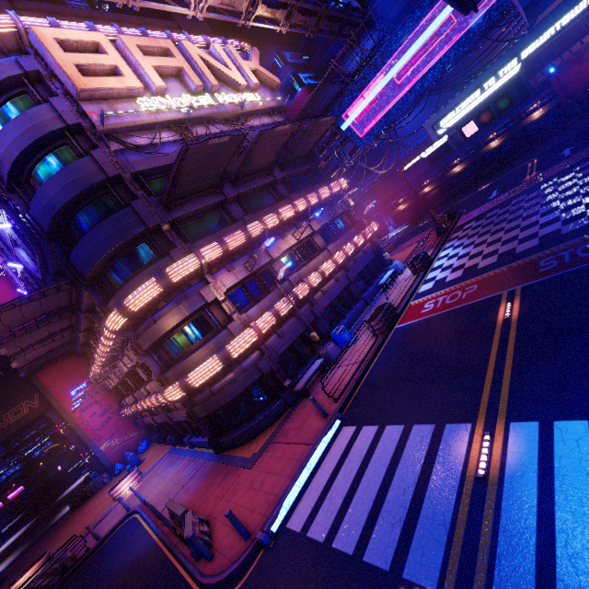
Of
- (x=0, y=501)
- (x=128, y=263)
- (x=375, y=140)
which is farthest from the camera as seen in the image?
(x=0, y=501)

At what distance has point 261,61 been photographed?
56.7m

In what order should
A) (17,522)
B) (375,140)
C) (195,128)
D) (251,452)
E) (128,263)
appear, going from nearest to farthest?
(251,452), (128,263), (195,128), (375,140), (17,522)

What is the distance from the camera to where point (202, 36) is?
2125 centimetres

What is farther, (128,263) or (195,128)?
(195,128)

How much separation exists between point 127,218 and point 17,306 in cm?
698

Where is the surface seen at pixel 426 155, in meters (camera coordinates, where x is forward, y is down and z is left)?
(24.56, -11.63, -11.01)

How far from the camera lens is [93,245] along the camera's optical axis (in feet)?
46.6

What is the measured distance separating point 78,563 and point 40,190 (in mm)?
19738

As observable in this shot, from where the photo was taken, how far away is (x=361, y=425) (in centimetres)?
1064

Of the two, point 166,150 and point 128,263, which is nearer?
point 128,263

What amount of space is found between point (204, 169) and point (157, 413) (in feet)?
59.9

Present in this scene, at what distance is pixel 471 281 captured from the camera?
1499cm

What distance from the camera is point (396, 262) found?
24375 millimetres

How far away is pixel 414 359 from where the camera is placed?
12.1 metres

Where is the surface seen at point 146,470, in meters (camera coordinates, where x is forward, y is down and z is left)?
(23.06, 13.80, 11.57)

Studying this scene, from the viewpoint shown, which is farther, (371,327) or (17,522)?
(17,522)

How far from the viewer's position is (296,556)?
7.66 meters

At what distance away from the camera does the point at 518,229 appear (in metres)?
16.8

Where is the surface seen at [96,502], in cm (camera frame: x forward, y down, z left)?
(2489, 1754, 1676)

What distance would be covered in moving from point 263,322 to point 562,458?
1213 cm

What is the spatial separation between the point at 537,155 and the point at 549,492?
37.5 m

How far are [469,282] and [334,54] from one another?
61.1 meters
